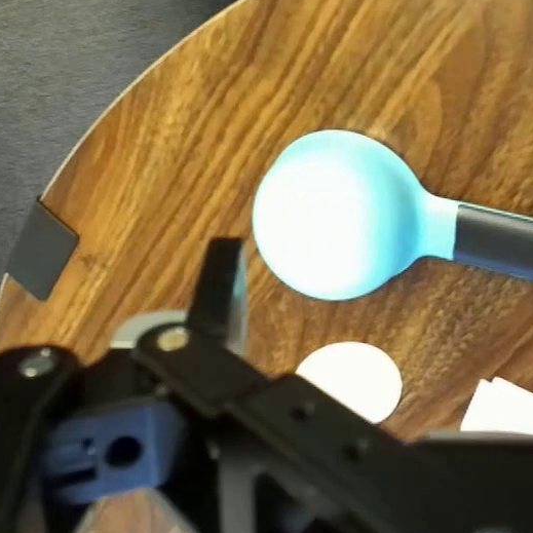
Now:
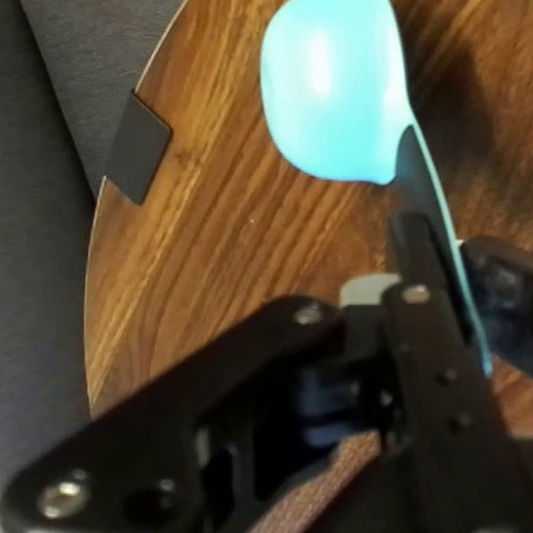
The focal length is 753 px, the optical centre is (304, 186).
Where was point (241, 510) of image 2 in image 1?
on the gripper
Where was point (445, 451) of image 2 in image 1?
on the gripper
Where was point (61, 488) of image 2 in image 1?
on the gripper
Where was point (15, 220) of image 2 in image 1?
out of view
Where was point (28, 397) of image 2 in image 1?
out of view
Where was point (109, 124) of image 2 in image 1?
out of view
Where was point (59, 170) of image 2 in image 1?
out of view
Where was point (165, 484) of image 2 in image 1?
on the gripper
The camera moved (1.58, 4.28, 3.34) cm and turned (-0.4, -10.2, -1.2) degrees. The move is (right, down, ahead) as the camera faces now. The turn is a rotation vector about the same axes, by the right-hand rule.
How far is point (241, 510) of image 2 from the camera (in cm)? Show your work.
In image 1: it moves with the camera, so can't triangulate
Depth ≈ 10.6 cm
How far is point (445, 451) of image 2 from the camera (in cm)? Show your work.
In image 1: it moves with the camera, so can't triangulate
Depth ≈ 8.3 cm
